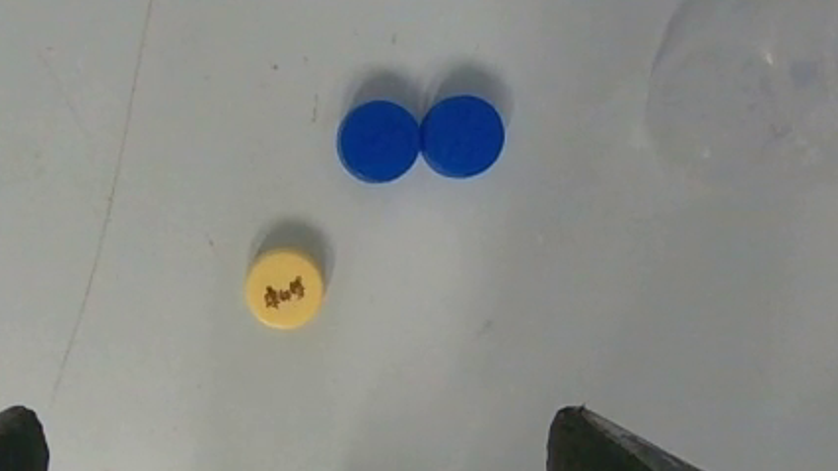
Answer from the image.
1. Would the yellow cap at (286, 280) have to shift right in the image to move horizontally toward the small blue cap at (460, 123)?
yes
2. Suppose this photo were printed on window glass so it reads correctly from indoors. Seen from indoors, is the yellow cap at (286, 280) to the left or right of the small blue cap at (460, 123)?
left
